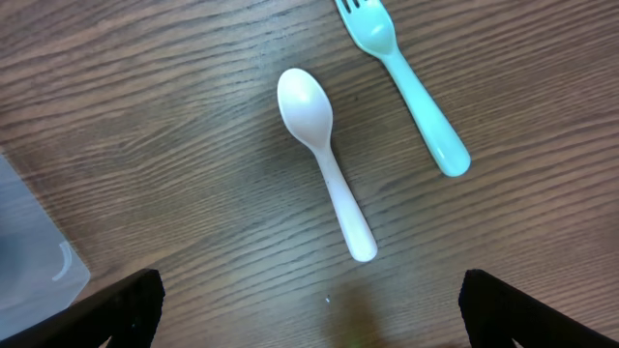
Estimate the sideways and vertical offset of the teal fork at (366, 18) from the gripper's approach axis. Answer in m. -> 0.035 m to the right, 0.077 m up
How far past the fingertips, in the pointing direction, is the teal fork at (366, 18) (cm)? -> 14.0 cm
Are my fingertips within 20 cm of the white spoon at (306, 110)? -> yes
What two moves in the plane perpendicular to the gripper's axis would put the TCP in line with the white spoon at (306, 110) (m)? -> 0.001 m to the left, 0.023 m up
